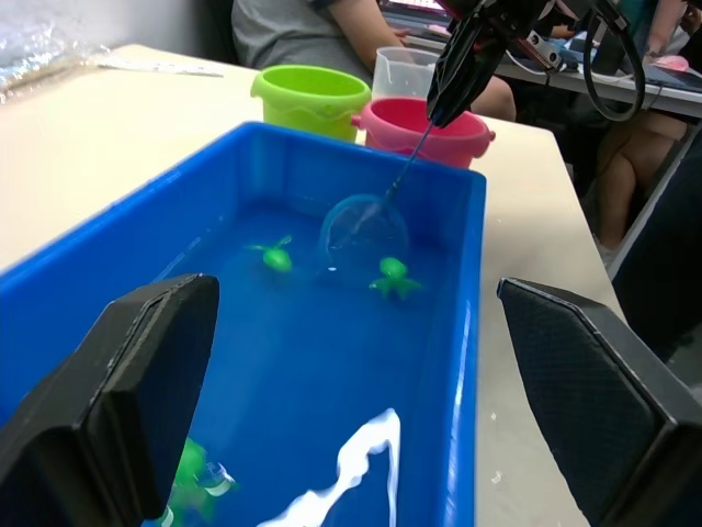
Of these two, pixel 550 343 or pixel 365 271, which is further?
pixel 365 271

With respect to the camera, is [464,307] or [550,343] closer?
[550,343]

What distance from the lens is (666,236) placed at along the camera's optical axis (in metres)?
0.81

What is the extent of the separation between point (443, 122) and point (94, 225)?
25.1 centimetres

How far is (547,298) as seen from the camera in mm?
80

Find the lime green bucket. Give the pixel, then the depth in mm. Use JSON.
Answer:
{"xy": [309, 98], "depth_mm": 371}

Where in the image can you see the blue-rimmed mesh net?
(364, 231)

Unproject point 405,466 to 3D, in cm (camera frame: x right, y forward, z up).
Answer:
(2.6, 19.3, -9.1)

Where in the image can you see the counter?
(100, 132)

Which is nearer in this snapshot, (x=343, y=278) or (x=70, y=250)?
(x=70, y=250)

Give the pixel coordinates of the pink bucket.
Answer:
(419, 129)

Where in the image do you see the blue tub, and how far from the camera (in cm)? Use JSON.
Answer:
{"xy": [465, 329], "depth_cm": 18.8}

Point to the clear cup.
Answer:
(404, 73)

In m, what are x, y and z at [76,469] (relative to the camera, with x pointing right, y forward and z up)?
(-0.035, 0.055, -0.026)

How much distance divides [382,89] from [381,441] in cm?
40.9

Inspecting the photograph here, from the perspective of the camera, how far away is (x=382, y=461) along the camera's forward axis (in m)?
0.20

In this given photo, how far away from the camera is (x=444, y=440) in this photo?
148 mm

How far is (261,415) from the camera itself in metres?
0.21

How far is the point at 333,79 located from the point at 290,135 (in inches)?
6.66

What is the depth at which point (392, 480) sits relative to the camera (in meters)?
0.19

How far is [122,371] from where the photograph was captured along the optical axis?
0.192 feet

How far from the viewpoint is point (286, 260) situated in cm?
31.0

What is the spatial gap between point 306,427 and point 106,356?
0.531ft
